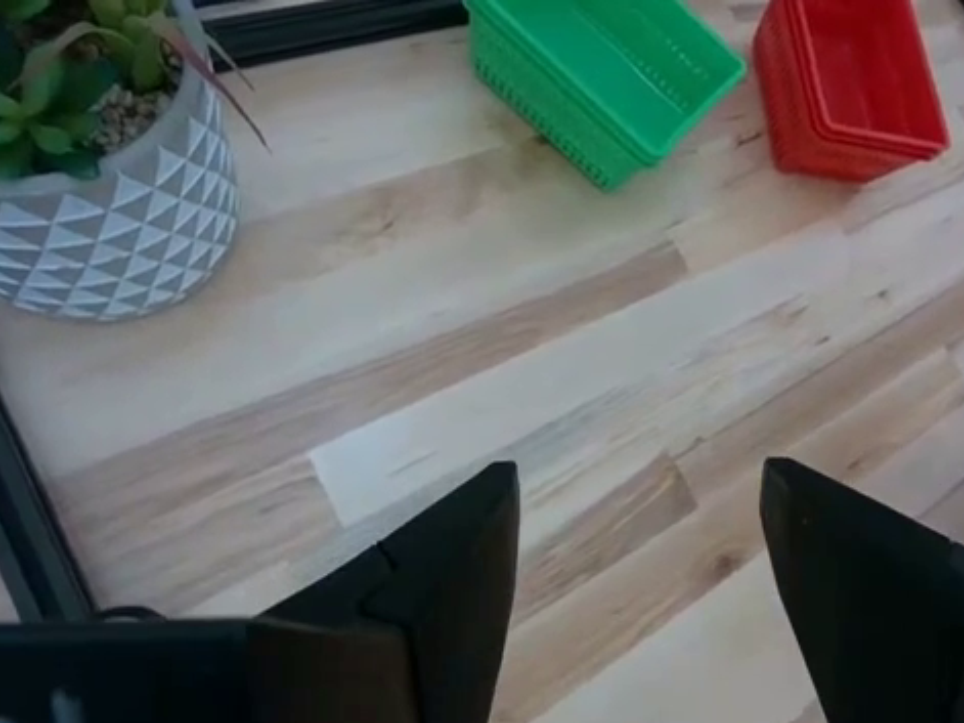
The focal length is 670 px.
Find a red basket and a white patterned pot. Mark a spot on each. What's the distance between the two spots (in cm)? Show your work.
Red basket: at (850, 80), depth: about 55.2 cm
White patterned pot: at (72, 185), depth: about 23.1 cm
Gap across the image: about 44.5 cm
Depth gap = 55.2 - 23.1 = 32.1 cm
Distance = sqrt(gap across the image^2 + depth gap^2) = sqrt(44.5^2 + 32.1^2) = 54.9 cm
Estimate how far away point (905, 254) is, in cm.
53.8
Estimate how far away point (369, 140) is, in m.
0.406
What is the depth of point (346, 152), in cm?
39.9
